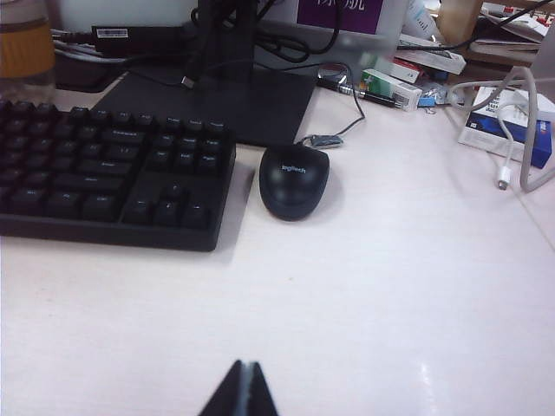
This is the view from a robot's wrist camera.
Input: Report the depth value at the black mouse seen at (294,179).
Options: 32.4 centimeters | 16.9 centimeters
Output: 32.4 centimeters
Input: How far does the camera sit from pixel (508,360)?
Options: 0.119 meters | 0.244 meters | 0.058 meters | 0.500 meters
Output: 0.244 meters
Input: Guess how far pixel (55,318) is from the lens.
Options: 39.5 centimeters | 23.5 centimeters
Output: 23.5 centimeters
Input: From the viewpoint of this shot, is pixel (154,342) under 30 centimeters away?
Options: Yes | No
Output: Yes
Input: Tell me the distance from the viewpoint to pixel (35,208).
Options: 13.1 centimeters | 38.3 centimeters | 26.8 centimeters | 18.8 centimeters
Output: 26.8 centimeters
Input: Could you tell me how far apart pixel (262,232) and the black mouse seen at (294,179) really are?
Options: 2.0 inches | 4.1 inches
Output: 2.0 inches
